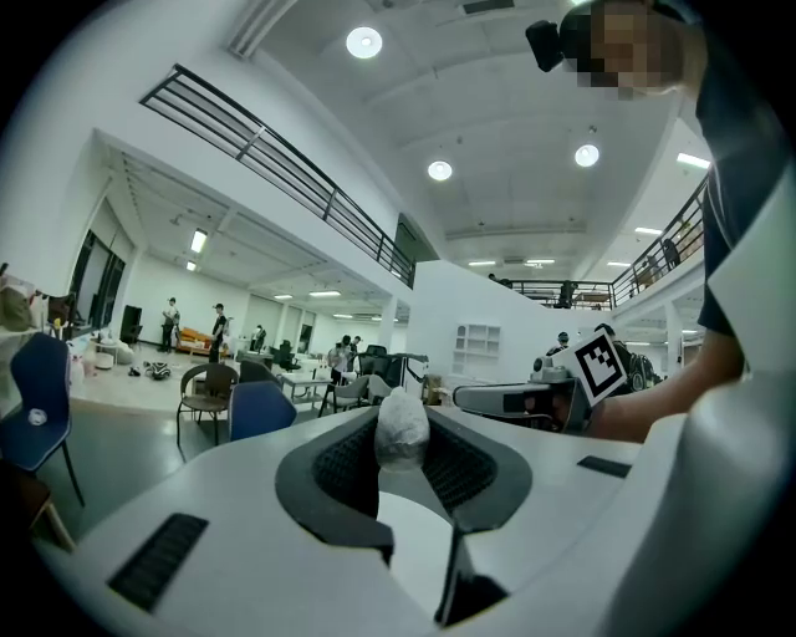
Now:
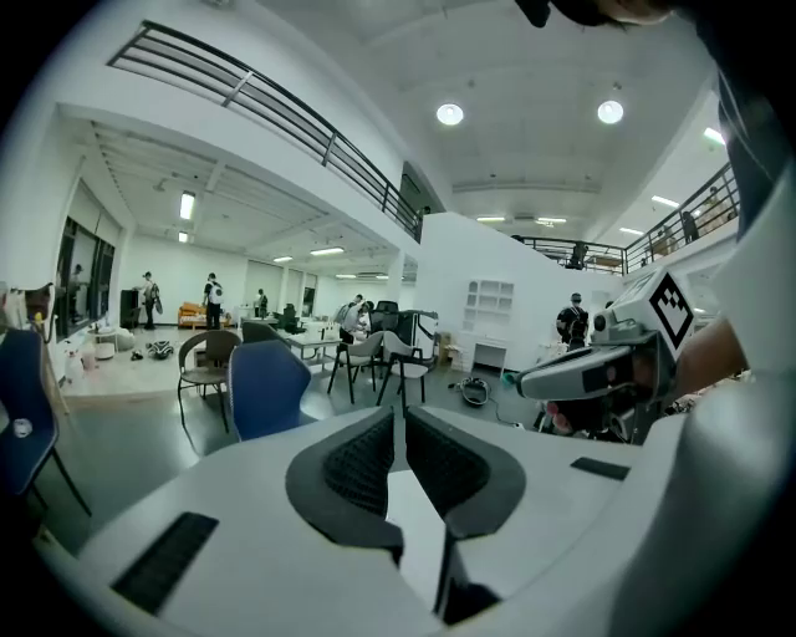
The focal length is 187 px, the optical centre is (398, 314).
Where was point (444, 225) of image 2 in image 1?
[436, 273]
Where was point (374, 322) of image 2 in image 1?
[364, 365]
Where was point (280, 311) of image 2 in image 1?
[276, 346]
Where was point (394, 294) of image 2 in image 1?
[386, 336]
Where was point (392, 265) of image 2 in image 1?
[385, 309]
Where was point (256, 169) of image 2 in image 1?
[264, 221]
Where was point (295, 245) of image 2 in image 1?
[296, 285]
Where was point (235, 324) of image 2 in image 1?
[231, 354]
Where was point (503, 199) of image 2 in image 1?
[492, 244]
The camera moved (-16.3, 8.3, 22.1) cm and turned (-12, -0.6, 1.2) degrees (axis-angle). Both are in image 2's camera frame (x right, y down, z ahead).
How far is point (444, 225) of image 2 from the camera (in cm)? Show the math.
In image 1: (436, 273)
Lens distortion: small
Without the rotation = (436, 273) rotated by (12, 0.6, -1.2) degrees = (440, 228)
Shift in x = 440 − 444 = -4 px, too small to triangulate
Depth by eye ≈ 485.9 cm
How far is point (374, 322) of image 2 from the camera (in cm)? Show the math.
In image 1: (364, 365)
Lens distortion: small
Without the rotation = (364, 365) rotated by (12, 0.6, -1.2) degrees = (368, 325)
Shift in x = 368 − 374 = -6 px, too small to triangulate
Depth by eye ≈ 301.5 cm
